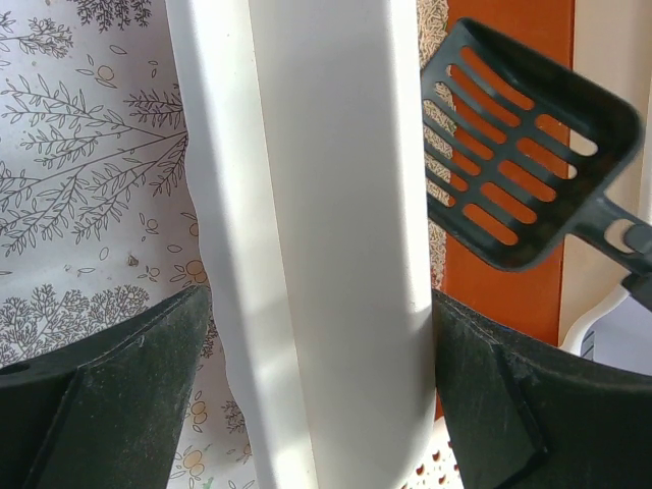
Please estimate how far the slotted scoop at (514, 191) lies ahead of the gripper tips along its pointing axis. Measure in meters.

0.081 meters more.

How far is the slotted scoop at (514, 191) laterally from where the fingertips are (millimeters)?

For the slotted scoop at (514, 191): 108 millimeters to the right.

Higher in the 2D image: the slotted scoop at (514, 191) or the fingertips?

In the 2D image, the slotted scoop at (514, 191) appears higher than the fingertips.

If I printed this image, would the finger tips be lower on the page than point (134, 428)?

No.

